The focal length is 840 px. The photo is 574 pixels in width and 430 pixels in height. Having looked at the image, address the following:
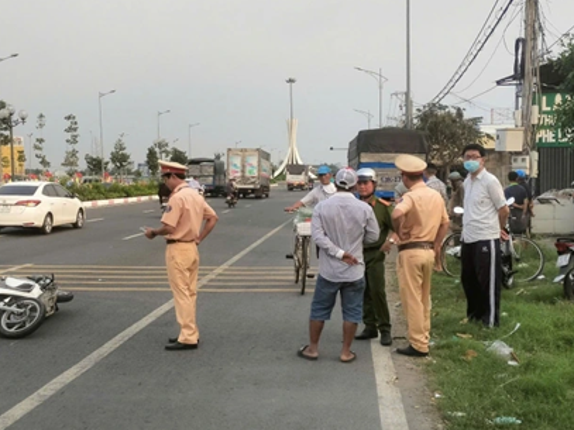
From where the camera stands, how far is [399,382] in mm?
6490

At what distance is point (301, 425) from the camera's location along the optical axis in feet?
17.3

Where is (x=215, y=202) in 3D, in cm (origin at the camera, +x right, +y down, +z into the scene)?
(-399, -70, 4615)

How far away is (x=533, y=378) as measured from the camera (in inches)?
245

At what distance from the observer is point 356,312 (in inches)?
277

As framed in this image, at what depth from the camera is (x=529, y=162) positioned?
20087 millimetres

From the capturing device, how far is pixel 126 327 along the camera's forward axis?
8519 millimetres

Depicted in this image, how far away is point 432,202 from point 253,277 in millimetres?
5908

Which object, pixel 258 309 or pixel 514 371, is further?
pixel 258 309

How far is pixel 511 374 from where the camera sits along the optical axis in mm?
6566

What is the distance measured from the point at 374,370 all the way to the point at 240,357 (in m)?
1.18

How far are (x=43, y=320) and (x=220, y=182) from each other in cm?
4729

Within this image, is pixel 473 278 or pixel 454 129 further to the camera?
pixel 454 129

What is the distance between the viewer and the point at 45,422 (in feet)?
17.1

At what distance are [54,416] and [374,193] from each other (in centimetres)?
451

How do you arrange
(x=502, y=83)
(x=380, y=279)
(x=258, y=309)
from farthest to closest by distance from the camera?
1. (x=502, y=83)
2. (x=258, y=309)
3. (x=380, y=279)

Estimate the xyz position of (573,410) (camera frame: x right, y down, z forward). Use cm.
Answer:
(185, 127, 553)

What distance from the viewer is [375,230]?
23.8 ft

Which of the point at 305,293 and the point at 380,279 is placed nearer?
the point at 380,279

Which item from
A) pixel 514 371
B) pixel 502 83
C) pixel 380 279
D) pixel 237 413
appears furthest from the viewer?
pixel 502 83

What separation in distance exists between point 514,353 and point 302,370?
1851 millimetres

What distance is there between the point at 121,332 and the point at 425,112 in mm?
49239

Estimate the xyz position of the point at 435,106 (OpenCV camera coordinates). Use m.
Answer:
(9.44, -6.94, 54.75)
